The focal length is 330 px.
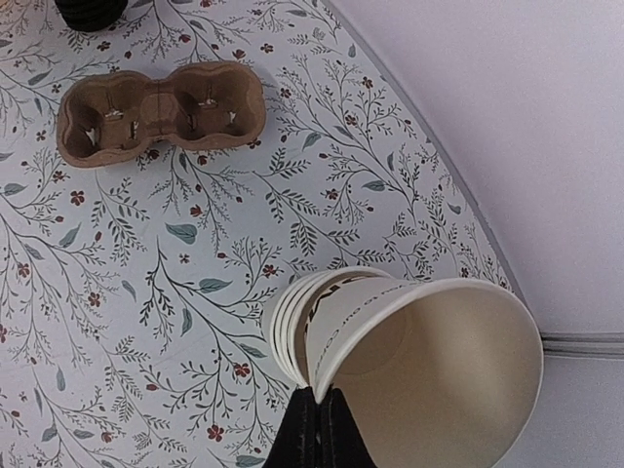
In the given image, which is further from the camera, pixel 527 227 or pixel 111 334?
pixel 527 227

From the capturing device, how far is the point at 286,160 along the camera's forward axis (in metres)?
0.37

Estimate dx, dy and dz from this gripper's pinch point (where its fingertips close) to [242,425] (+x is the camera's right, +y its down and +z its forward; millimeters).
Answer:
(-75, 147, 204)

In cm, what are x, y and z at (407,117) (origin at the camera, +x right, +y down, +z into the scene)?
(13.3, -16.3, 44.3)

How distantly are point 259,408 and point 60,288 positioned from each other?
0.775ft

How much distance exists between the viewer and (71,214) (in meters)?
0.28

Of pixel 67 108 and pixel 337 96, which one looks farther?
pixel 337 96

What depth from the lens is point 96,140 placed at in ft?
0.95

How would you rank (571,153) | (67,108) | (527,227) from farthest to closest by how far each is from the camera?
1. (527,227)
2. (571,153)
3. (67,108)

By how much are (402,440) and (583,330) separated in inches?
19.67

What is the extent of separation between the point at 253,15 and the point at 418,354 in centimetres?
45.2

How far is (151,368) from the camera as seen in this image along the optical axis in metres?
0.28

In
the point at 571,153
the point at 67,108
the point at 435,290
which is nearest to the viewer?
the point at 435,290

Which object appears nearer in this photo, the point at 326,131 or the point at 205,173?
the point at 205,173

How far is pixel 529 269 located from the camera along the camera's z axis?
453 millimetres

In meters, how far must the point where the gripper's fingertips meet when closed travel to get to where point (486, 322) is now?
0.07

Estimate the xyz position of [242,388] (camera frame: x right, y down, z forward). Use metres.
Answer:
(-0.072, 0.158, 0.306)

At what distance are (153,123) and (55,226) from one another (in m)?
0.15

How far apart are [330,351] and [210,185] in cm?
27.5

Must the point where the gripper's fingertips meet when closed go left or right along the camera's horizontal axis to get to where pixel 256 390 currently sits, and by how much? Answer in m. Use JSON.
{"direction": "left", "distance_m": 0.059}

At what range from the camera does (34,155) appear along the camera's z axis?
26.6 centimetres

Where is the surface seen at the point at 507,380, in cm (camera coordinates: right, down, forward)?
(7.8, 6.0, 10.9)

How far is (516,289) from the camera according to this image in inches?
18.74

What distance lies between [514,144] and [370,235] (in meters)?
0.23

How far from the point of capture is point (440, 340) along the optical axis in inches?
6.11

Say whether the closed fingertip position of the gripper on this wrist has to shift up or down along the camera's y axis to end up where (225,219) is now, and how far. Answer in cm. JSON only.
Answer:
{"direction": "up", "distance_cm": 6.4}

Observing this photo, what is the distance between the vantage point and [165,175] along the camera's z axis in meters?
0.32
